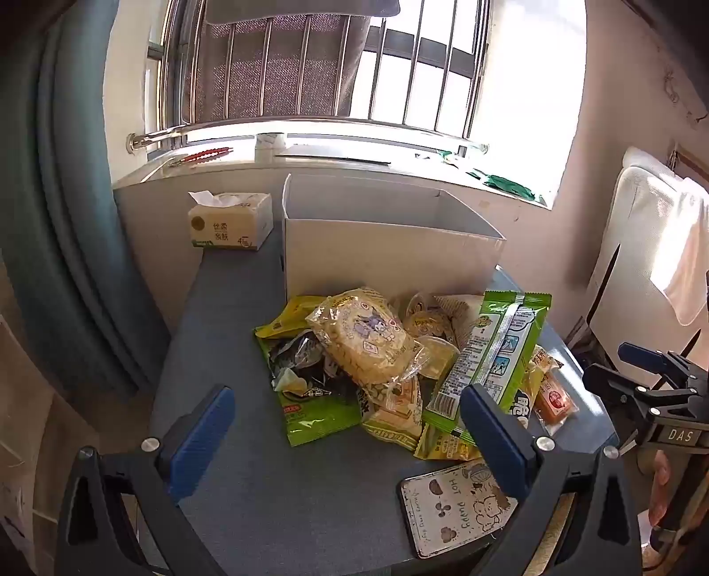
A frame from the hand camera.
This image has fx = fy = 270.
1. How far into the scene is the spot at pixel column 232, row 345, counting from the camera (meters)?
Around 0.29 meters.
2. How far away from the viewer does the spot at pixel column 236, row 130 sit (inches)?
Depth: 32 inches.
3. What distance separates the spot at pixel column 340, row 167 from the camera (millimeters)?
About 509 millimeters.
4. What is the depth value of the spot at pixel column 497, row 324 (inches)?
Roughly 9 inches from the viewpoint.
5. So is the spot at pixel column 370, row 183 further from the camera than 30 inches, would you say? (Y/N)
N
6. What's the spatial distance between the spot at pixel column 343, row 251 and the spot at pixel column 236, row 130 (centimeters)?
Straight line: 88 centimeters.
